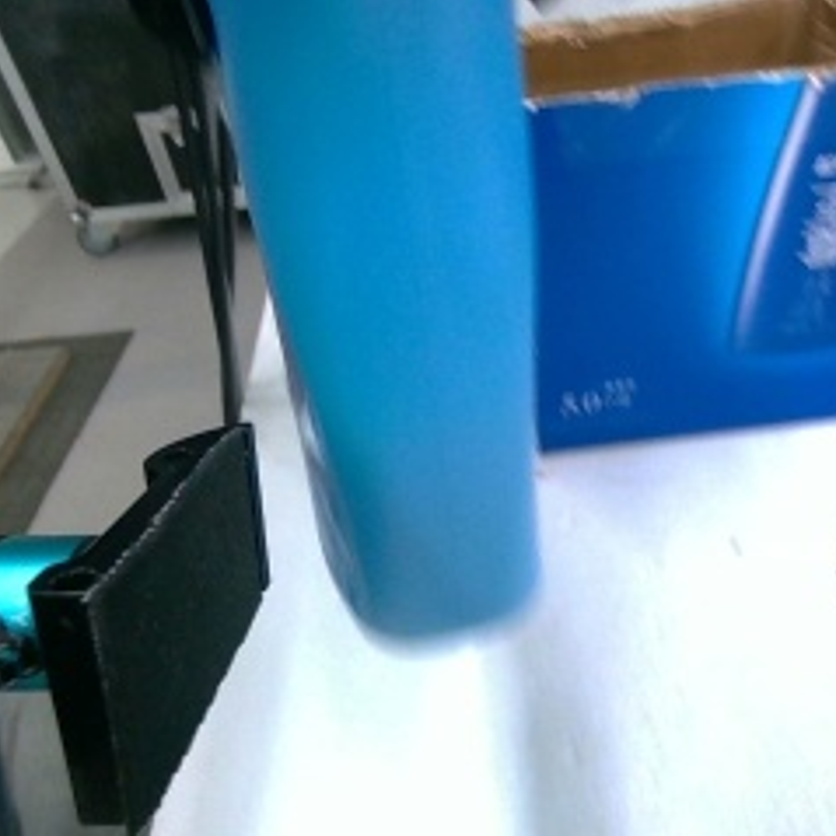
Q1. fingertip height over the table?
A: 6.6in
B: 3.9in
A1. A

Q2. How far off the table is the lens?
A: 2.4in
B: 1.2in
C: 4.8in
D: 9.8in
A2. D

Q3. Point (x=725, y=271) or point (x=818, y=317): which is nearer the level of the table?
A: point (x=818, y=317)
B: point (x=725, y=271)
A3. A

